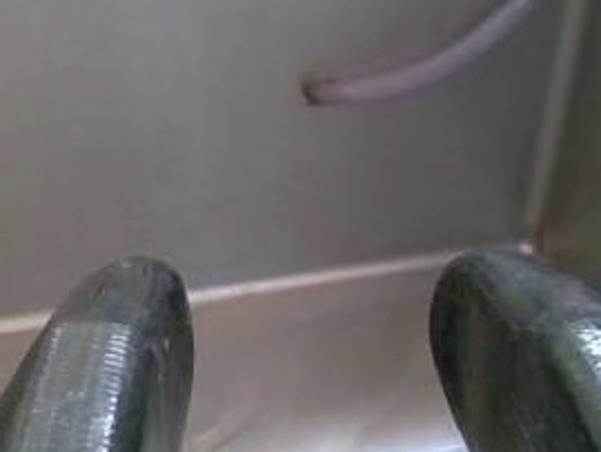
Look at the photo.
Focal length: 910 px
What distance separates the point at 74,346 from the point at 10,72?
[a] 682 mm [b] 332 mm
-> b
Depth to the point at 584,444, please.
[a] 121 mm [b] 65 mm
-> b
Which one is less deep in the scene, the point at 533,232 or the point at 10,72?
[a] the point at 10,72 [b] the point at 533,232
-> a
